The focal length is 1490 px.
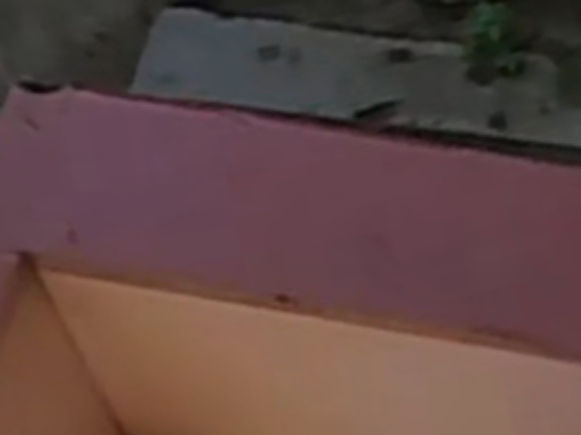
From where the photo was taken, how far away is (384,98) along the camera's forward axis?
152.9 centimetres

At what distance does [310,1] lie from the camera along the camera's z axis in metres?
1.587

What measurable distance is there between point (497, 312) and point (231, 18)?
1.082 metres

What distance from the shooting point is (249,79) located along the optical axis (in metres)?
1.566

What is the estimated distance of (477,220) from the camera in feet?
1.902

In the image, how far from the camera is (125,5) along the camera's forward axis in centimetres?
166.0

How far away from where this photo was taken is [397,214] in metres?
0.587

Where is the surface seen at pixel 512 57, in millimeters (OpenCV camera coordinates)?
(224, -163, 1502)

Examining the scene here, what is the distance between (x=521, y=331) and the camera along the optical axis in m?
0.548

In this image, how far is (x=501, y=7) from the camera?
1.523 m

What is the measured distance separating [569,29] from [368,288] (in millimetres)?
998

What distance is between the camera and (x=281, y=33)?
1.578 m

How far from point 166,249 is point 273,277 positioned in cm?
4.3

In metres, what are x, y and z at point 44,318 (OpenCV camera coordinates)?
(-0.095, 0.040, 0.607)

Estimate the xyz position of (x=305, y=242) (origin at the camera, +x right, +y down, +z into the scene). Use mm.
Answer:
(6, 10, 590)
